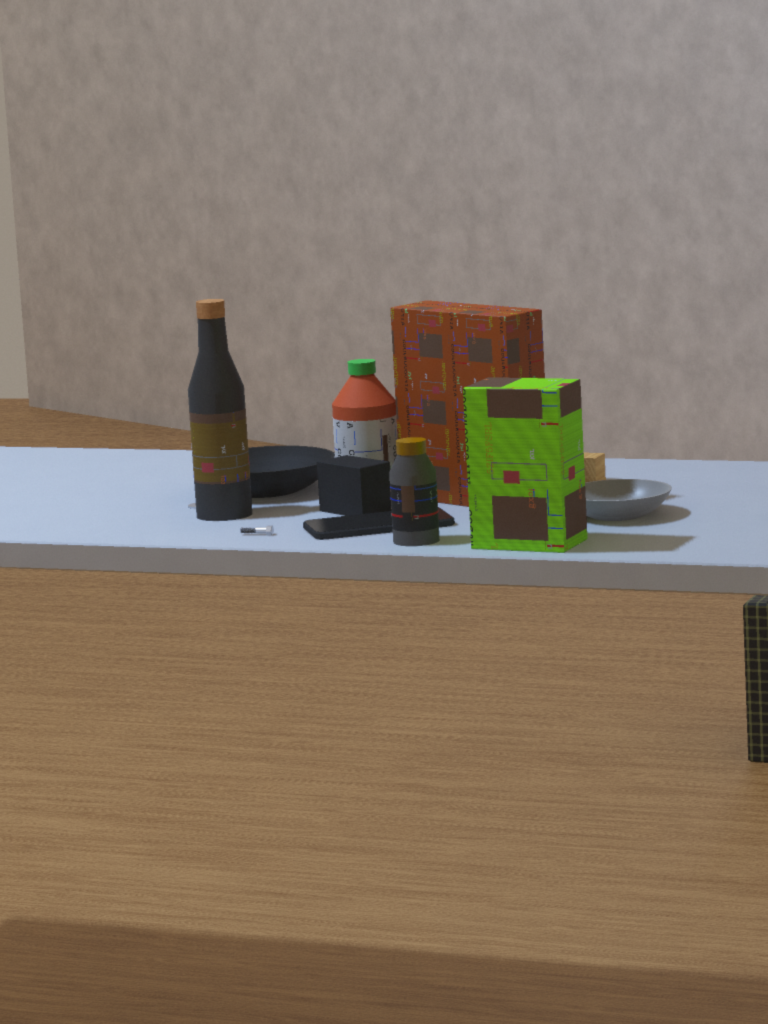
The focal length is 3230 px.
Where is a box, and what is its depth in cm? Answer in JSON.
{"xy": [525, 464], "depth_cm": 316.4}
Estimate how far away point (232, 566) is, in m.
3.282
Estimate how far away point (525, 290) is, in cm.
707.1
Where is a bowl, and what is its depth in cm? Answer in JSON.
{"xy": [624, 498], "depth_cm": 336.2}
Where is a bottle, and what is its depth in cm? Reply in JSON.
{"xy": [218, 423], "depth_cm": 339.4}
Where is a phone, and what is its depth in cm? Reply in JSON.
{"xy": [360, 525], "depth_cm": 331.2}
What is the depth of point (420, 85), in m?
7.209
